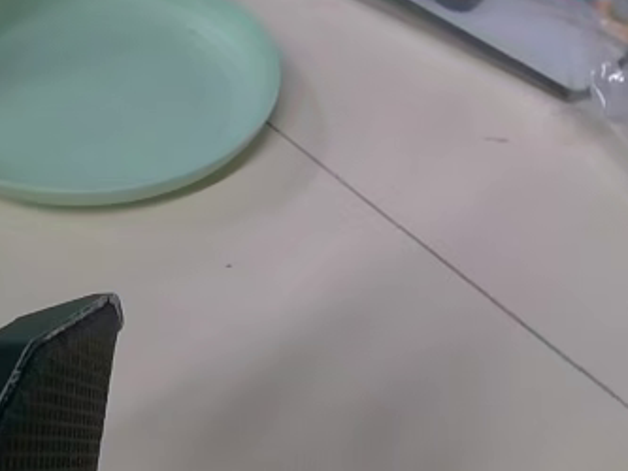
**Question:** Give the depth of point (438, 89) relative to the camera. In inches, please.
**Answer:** 17.2

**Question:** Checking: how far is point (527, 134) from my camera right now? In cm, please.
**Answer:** 41.8

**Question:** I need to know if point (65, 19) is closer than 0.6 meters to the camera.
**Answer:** yes

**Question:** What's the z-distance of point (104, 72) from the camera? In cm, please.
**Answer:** 38.6

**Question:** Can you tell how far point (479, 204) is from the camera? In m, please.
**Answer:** 0.373

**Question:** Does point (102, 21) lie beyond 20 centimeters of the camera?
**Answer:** yes

